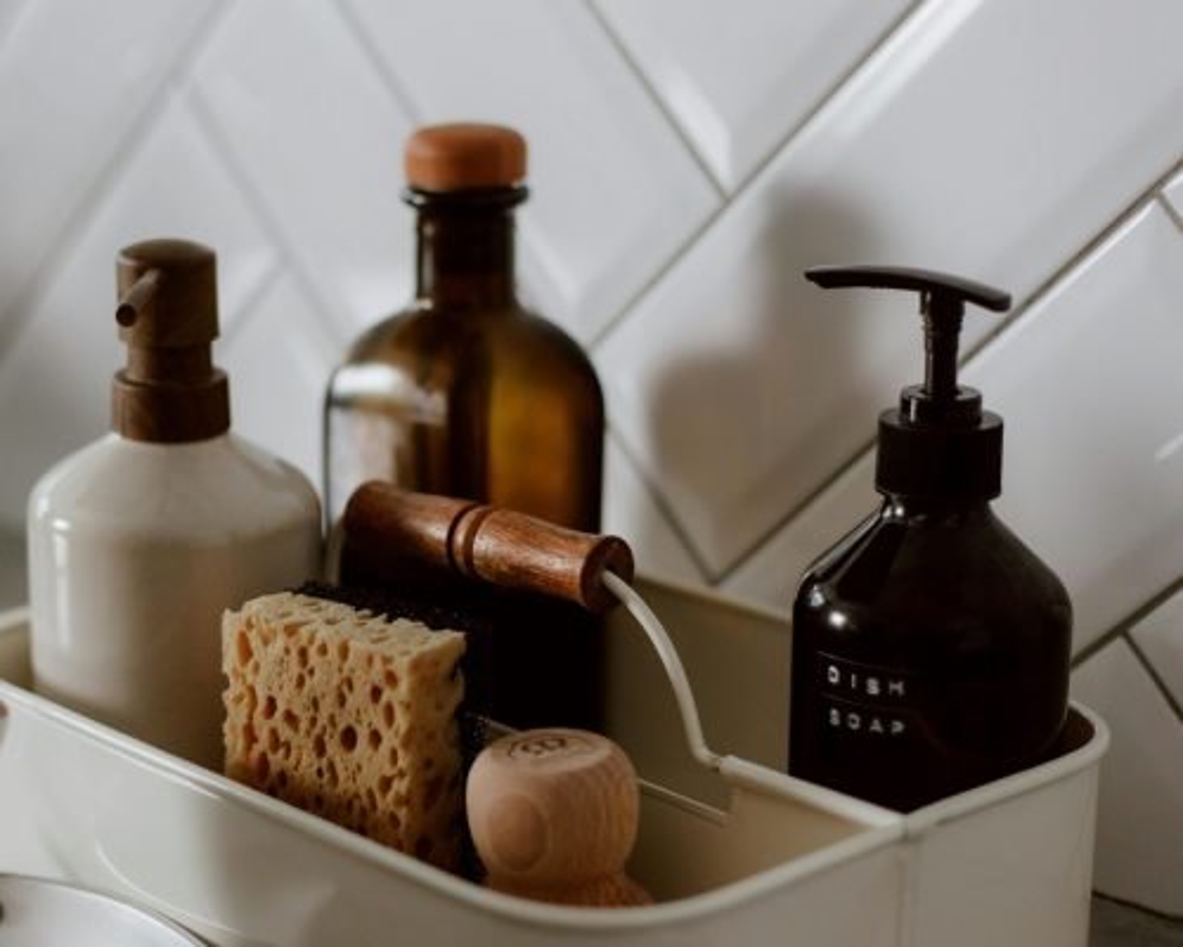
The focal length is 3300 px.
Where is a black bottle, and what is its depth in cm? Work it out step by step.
Location: (926, 600)
Endpoints: (921, 803), (940, 278)
Size in the image = sqrt((940 - 921)^2 + (803 - 278)^2) = 525 px
Real size: about 13.8 cm
Depth = focal length * real size / size in the image = 3300 * 13.8 / 525 = 86.7 cm
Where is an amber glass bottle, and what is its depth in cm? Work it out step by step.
Location: (476, 389)
Endpoints: (424, 129), (538, 720)
Size in the image = sqrt((538 - 424)^2 + (720 - 129)^2) = 602 px
Real size: about 18.4 cm
Depth = focal length * real size / size in the image = 3300 * 18.4 / 602 = 100.9 cm
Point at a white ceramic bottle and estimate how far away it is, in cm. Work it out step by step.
Location: (162, 524)
Endpoints: (138, 732), (190, 245)
Size in the image = sqrt((190 - 138)^2 + (732 - 245)^2) = 490 px
Real size: about 14.1 cm
Depth = focal length * real size / size in the image = 3300 * 14.1 / 490 = 95.0 cm
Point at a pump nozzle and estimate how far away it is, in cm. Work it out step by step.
Location: (938, 406)
Endpoints: (909, 268), (954, 495)
Size in the image = sqrt((954 - 909)^2 + (495 - 268)^2) = 231 px
Real size: about 6.1 cm
Depth = focal length * real size / size in the image = 3300 * 6.1 / 231 = 87.1 cm
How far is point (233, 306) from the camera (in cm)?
123.5
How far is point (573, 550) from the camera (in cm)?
89.9
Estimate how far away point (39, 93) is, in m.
1.30
